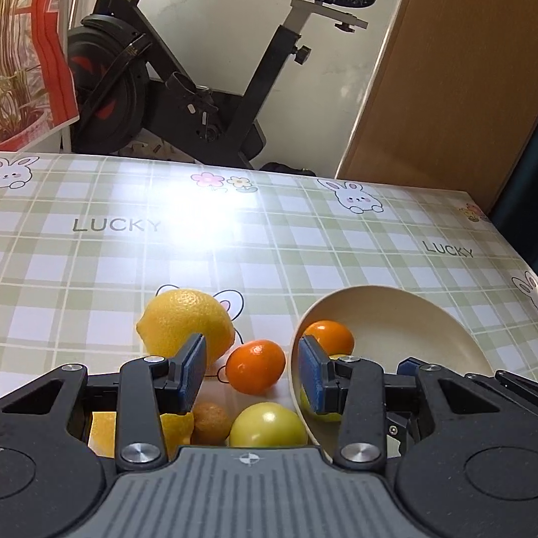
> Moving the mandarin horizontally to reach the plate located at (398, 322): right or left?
right
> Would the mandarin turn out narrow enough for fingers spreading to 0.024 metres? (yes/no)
no
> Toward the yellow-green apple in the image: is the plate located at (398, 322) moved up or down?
down
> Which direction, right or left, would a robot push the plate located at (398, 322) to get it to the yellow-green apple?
left
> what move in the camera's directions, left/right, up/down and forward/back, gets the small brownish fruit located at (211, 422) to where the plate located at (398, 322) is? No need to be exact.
0.16 metres to the right / 0.04 metres up / 0.11 metres forward
